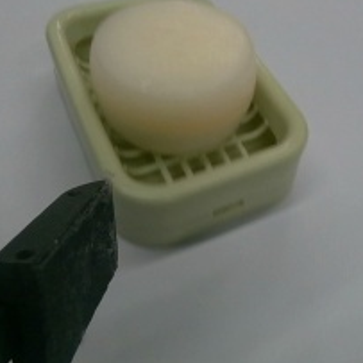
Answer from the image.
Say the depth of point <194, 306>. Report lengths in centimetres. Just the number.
14.1

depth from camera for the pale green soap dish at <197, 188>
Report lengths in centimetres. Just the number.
13.6

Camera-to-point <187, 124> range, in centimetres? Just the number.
14.2

